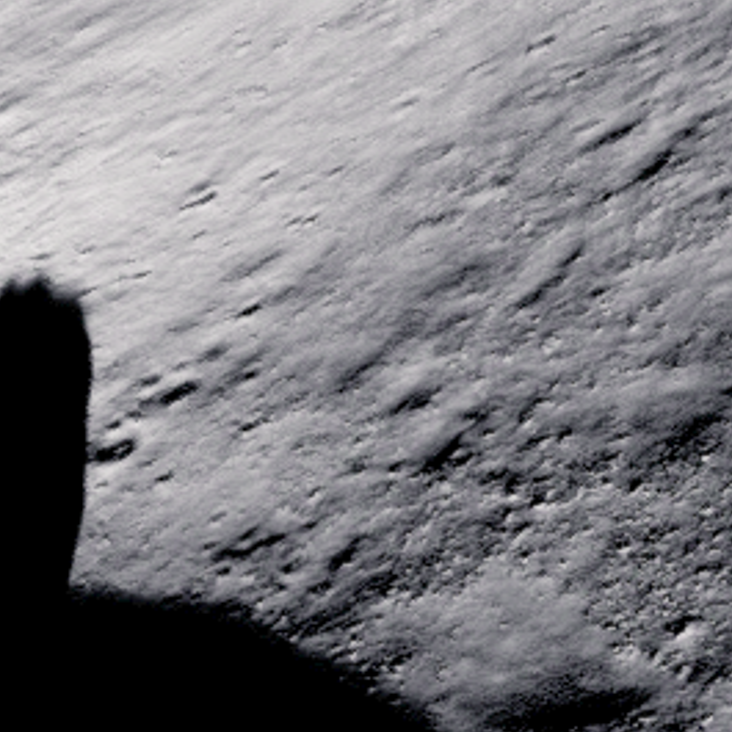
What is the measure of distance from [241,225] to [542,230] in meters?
6.01

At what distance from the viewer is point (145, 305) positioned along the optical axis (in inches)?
588

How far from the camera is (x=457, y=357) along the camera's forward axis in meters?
10.1

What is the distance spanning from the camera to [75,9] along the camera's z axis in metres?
27.6

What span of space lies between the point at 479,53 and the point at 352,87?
2546 mm

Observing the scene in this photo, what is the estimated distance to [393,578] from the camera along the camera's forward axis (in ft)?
26.9

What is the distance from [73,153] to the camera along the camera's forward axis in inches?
824

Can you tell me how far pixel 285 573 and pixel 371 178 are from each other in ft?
23.8

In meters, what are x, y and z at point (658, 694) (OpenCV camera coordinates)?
(1.84, 2.16, 6.25)

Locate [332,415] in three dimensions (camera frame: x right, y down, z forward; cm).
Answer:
(-45, 59, 1049)

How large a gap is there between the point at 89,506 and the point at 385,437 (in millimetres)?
4631

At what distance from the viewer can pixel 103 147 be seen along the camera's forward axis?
20.3m

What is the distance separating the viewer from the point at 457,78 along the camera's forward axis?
1480cm

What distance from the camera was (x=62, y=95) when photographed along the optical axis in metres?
23.4

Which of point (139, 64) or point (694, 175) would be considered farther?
point (139, 64)

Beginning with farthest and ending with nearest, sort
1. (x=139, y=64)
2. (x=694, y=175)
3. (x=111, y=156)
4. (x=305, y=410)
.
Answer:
(x=139, y=64) → (x=111, y=156) → (x=305, y=410) → (x=694, y=175)

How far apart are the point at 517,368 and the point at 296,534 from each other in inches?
111

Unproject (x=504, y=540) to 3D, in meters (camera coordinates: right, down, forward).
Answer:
(1.10, 1.48, 7.88)

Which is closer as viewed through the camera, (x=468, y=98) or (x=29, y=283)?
(x=468, y=98)

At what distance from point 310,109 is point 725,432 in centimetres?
1125

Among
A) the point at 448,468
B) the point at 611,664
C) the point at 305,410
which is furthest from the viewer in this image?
the point at 305,410

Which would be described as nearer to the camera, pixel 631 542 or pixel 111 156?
pixel 631 542

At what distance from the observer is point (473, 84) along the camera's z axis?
47.1 ft
